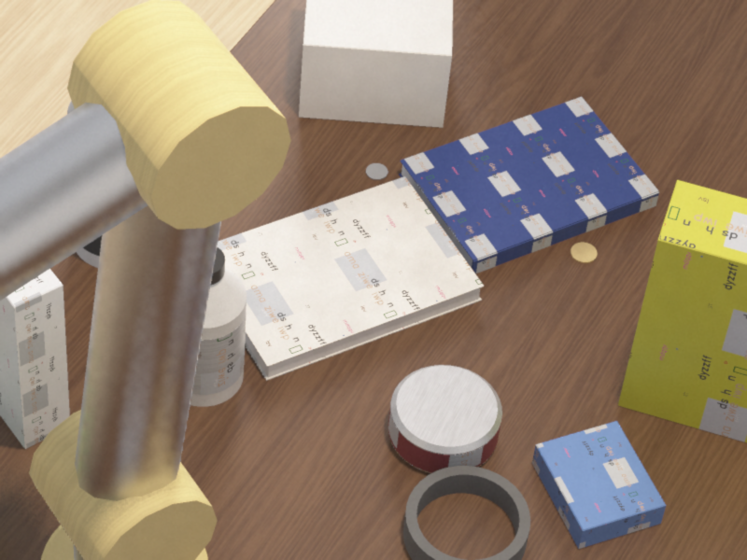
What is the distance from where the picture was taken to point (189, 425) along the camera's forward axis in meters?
1.768

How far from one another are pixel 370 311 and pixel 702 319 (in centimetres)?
27.5

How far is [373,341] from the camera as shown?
1.834m

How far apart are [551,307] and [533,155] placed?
15.4 cm

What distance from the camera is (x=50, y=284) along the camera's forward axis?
64.25 inches

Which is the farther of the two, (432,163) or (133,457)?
(432,163)

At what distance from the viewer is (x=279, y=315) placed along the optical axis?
71.73 inches

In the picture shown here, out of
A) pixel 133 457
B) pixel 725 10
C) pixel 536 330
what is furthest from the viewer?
pixel 725 10

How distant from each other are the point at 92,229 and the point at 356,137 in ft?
2.241

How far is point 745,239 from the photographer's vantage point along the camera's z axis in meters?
1.666

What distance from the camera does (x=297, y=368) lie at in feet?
5.939

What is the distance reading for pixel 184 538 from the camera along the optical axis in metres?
1.561

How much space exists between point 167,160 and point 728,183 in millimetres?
817

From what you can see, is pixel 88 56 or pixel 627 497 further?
pixel 627 497

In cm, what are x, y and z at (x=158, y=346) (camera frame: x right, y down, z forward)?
(-13.2, 4.1, 142.0)

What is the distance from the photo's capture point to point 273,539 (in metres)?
1.706

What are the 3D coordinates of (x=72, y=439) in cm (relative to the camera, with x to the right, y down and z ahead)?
(-20.2, 10.7, 155.7)
